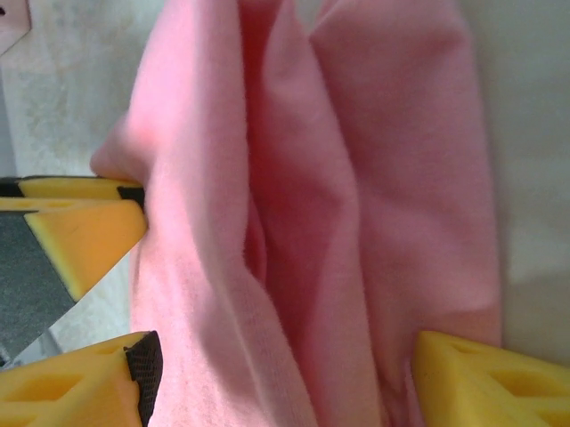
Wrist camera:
How far should you strafe to line up with the pink cloth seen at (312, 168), in mm? Format: JSON Positive means right. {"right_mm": 7}
How far in front of the tool tip does the pink cloth sit along the approach axis, ignoring sideways offset, in mm? Format: JSON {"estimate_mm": 23}
Homework: given the wrist camera view, must the robot's hand move up or down to point directly at the pink cloth? Format: JSON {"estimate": "up"}
